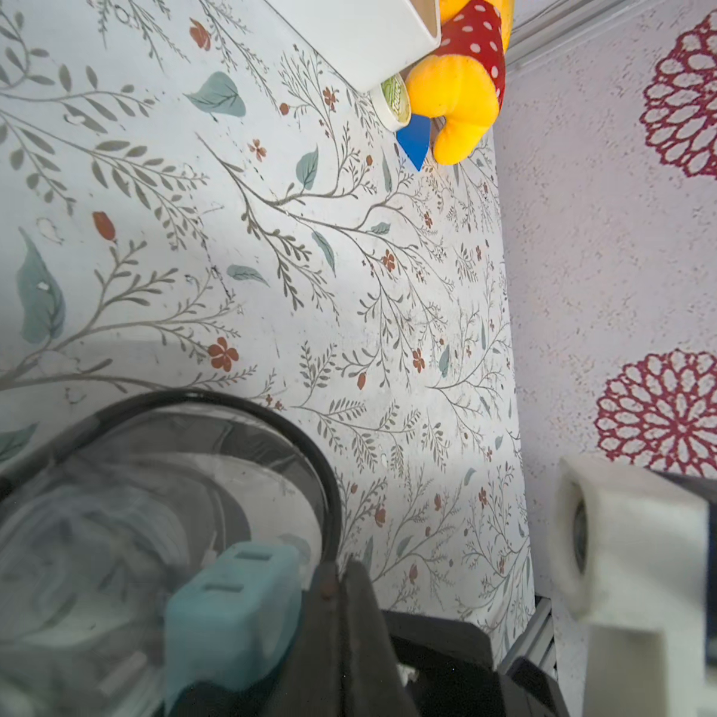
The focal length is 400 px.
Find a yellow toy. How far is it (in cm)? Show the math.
Position in the image: (455, 83)
Edge pixels: (409, 73), (504, 85)
Apparent span = √((504 − 409)² + (85 − 73)²) = 96 px
Real span ≈ 8.2 cm
Distance = focal length × real span ÷ apparent span = 400 × 8.2 ÷ 96 = 34.2 cm
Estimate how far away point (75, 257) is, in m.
0.132
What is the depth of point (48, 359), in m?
0.123
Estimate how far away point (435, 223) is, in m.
0.368
